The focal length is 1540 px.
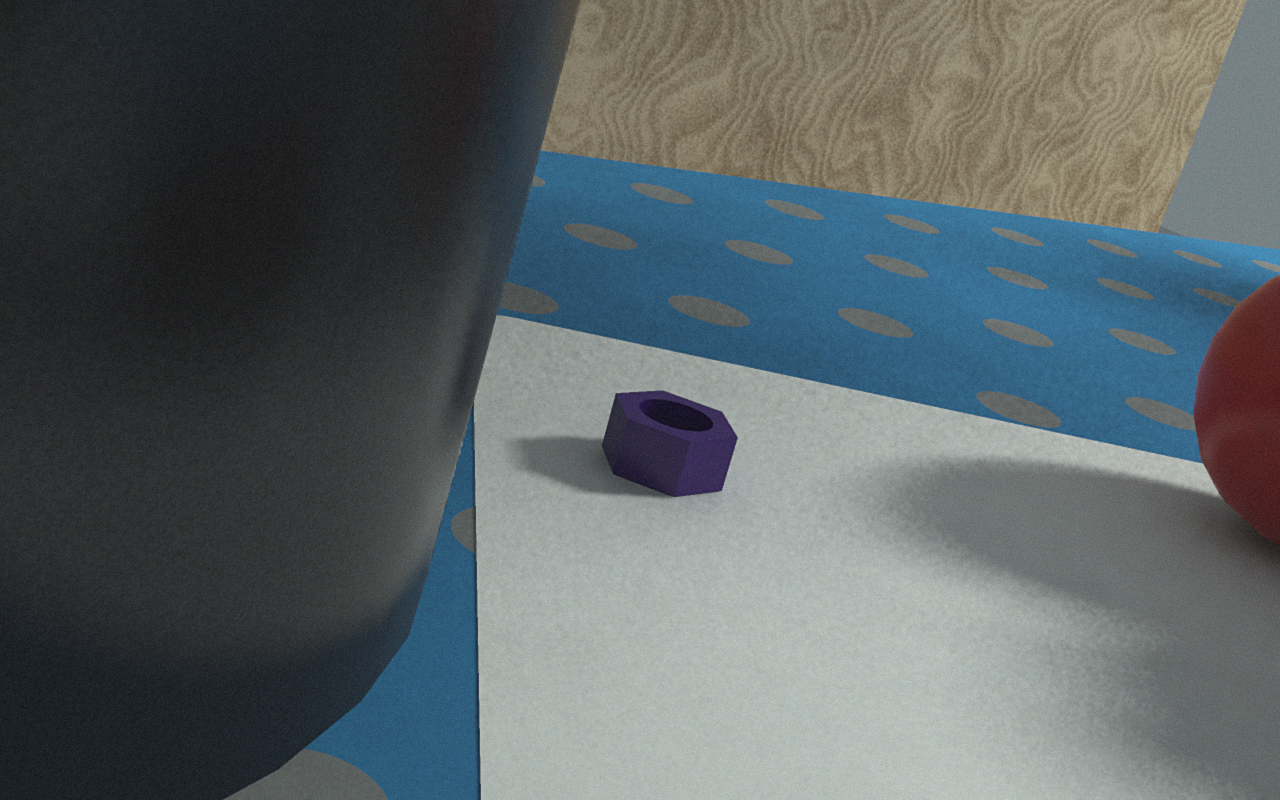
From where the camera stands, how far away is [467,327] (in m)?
0.164

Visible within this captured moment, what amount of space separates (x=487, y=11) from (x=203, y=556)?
54mm

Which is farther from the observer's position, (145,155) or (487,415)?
(487,415)

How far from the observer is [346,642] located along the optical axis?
6.42 inches

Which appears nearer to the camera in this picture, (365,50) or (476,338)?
(365,50)

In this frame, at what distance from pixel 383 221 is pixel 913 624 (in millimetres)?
124

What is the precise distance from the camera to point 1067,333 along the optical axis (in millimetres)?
437

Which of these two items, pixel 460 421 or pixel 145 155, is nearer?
pixel 145 155

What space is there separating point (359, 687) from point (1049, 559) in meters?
0.142

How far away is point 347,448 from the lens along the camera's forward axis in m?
0.145

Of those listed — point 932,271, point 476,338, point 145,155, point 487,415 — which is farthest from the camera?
point 932,271

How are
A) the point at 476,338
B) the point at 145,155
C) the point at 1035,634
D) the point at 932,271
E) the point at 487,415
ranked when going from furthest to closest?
the point at 932,271
the point at 487,415
the point at 1035,634
the point at 476,338
the point at 145,155

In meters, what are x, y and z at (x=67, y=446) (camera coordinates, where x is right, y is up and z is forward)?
(-0.044, -0.004, 0.117)

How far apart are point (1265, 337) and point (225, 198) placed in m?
0.226

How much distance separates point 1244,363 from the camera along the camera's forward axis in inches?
11.45

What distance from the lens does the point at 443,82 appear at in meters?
0.135

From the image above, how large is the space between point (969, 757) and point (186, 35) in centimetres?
13.5

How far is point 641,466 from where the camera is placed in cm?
25.2

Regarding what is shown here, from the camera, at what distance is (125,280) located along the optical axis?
115mm

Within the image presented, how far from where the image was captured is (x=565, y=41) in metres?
0.165

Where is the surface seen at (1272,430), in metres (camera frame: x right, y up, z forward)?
(0.116, -0.006, 0.283)

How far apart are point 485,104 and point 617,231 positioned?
269 mm

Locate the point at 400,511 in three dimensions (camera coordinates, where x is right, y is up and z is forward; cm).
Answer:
(-2.5, -1.2, 16.3)
